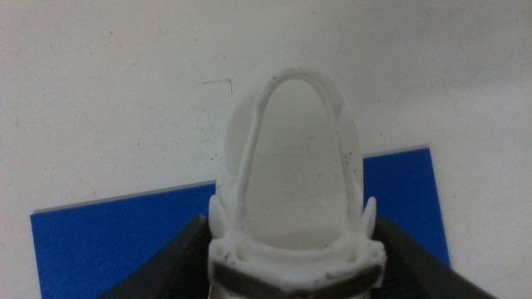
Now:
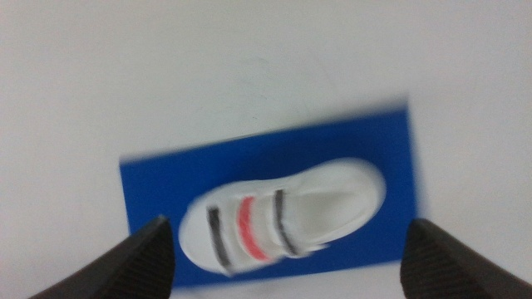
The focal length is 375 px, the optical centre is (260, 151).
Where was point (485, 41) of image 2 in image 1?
out of view
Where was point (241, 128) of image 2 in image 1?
[194, 170]
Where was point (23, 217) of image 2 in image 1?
out of view
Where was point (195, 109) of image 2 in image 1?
[129, 146]
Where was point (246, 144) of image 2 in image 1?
[202, 194]
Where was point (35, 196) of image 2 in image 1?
out of view
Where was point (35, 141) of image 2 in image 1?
out of view
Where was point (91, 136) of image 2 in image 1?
out of view
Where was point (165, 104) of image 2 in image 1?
[87, 142]
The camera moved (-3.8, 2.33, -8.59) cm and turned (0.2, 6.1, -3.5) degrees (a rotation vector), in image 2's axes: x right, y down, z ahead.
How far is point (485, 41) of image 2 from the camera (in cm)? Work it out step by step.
Same point in image 1: out of view, so can't triangulate
Estimated depth ≈ 26.9 cm
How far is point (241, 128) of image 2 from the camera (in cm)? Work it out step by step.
Same point in image 1: (194, 170)
Lens distortion: small
With the camera's turn undone = (194, 170) rotated by (-0.2, -6.1, 3.5) degrees = (151, 166)
Shift in x = 151 - 241 = -90 px
Pixels from centre = 151 - 260 = -109 px
Depth = (focal length · move right - pixels from centre · move ahead) / shift = (375 · (-3.8) - (-109) · (-8.59)) / (-90) = (-1425 - 936.31) / (-90) = -2361.31 / (-90) = 26.2 cm
